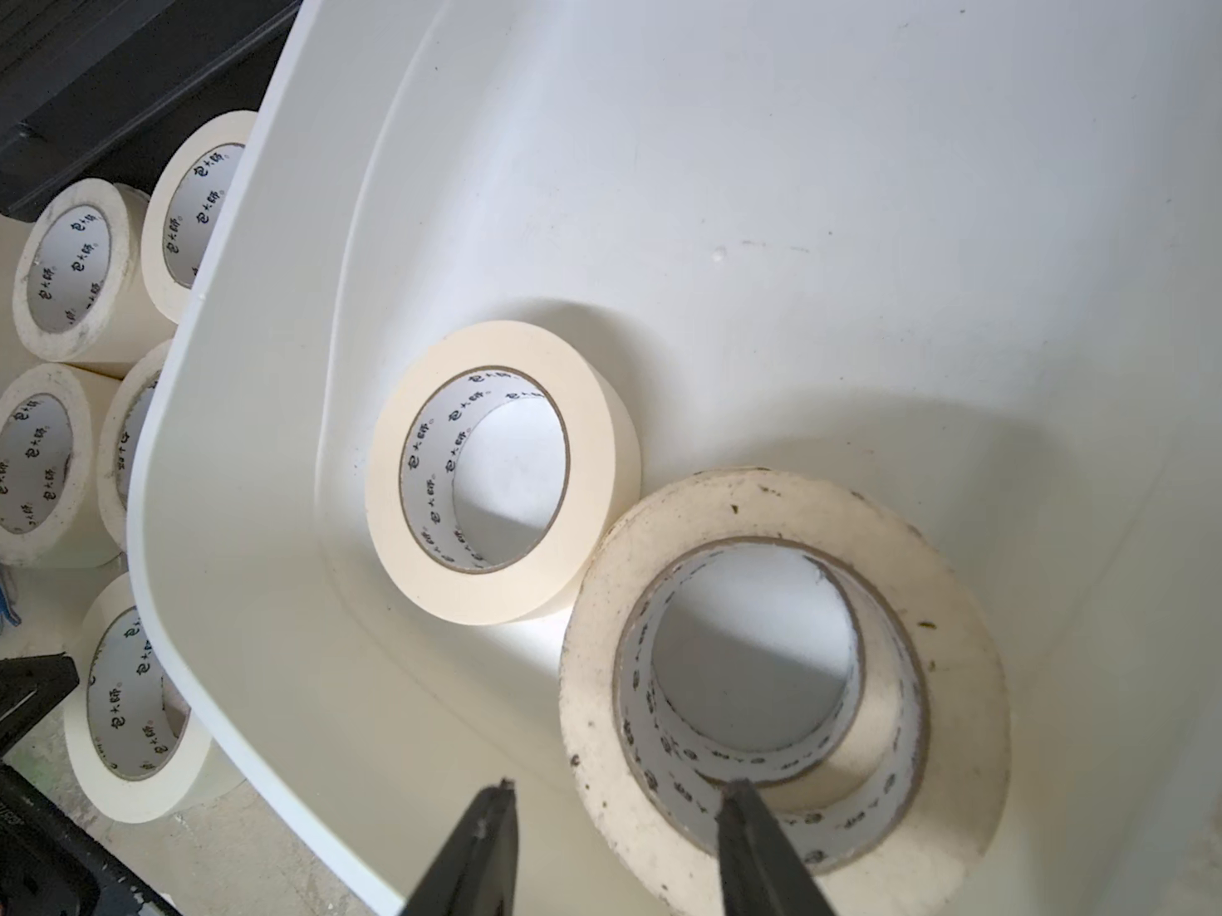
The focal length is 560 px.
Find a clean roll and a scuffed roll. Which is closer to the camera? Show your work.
Clean roll: pixel (507, 345), depth ≈ 23.0 cm
Scuffed roll: pixel (782, 506), depth ≈ 15.1 cm
Compare the depths: 15.1 < 23.0
Closer to the camera: scuffed roll
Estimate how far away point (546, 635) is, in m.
0.25
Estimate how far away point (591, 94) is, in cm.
27.6
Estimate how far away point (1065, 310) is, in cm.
19.9
